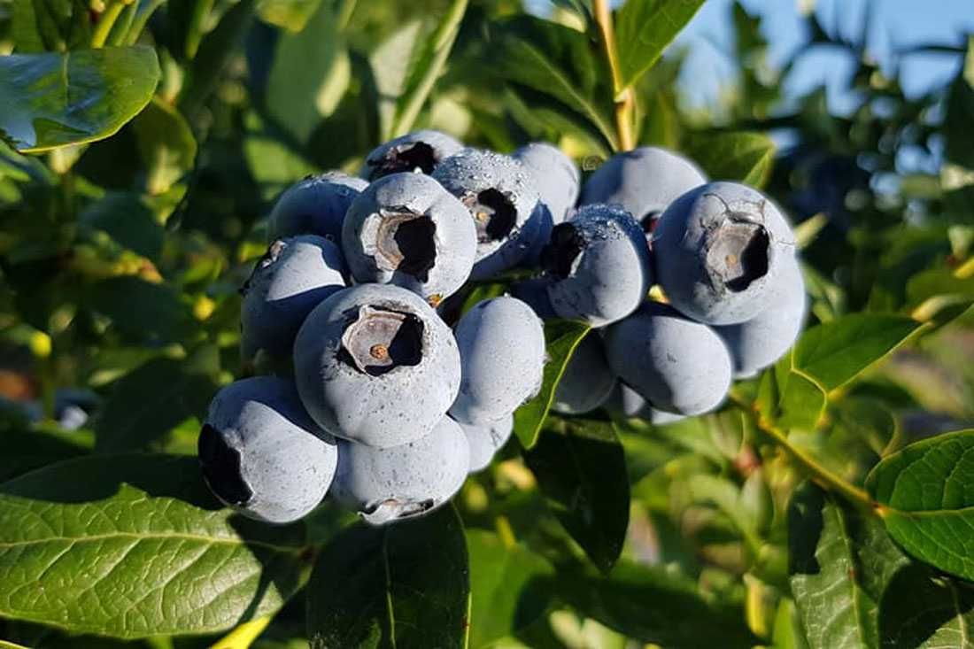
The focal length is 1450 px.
> How far away does the ripe blue berry at (265,451) sit from the point where this was shot?
A. 9.6cm
B. 15.3cm
B
> Tell me the distance from the camera to the berry stem at (807,459).
A. 55.8cm
B. 33.5cm
C. 92.8cm
D. 20.2cm
D
> Depth reading at the blueberry cluster at (471,374)?
A. 23.9cm
B. 15.6cm
B
> the depth at the blueberry at (376,366)?
A. 15.0cm
B. 49.6cm
C. 27.3cm
A
